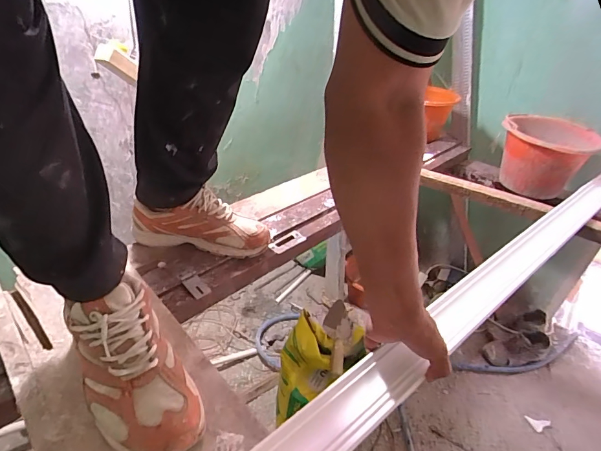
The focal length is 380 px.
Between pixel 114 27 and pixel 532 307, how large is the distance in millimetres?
1839

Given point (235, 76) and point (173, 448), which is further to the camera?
point (235, 76)

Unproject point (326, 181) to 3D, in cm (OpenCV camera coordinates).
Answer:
(7.4, -12.6, 109.9)

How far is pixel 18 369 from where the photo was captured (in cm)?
49.7

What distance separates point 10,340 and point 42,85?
1.289 feet

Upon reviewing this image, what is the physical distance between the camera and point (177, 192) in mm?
656

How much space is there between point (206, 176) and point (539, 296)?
163.1 cm

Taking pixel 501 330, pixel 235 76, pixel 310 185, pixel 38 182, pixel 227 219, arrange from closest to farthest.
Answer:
1. pixel 38 182
2. pixel 235 76
3. pixel 227 219
4. pixel 310 185
5. pixel 501 330

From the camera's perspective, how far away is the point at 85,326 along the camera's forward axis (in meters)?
0.422

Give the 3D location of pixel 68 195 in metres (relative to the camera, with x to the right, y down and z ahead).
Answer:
(-0.229, -0.029, 0.378)

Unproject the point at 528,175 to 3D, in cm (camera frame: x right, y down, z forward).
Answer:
(72.9, -16.2, 123.0)

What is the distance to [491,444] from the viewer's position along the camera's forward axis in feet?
4.228

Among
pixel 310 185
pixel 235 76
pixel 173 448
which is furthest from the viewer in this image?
pixel 310 185

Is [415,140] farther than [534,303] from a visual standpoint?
No

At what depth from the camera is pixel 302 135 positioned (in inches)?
65.11

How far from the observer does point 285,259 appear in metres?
0.824

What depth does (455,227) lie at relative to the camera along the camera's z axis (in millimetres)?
1881

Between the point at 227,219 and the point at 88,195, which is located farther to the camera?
the point at 227,219

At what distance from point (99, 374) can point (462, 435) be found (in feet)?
4.026

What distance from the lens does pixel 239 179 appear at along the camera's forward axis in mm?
1466

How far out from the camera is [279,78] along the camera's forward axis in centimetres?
141.5

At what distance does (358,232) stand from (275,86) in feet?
3.783

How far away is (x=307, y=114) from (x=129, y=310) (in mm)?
1322
